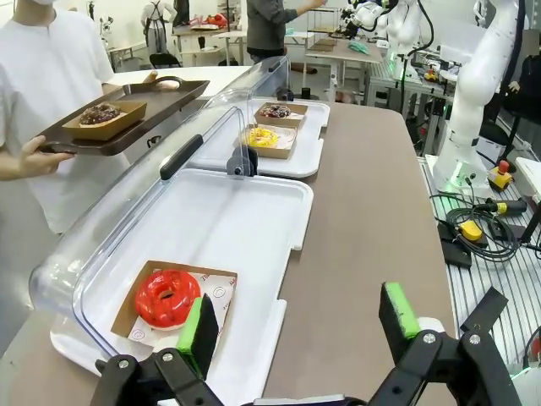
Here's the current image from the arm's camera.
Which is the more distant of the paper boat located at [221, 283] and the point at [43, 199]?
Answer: the point at [43, 199]
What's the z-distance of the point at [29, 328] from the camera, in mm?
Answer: 358 millimeters
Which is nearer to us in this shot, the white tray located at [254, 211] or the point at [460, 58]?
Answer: the white tray located at [254, 211]
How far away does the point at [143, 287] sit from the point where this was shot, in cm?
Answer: 39.0 centimeters
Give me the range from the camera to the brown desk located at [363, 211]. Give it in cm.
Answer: 57.2 centimeters
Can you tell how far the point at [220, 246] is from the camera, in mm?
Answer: 496 millimeters
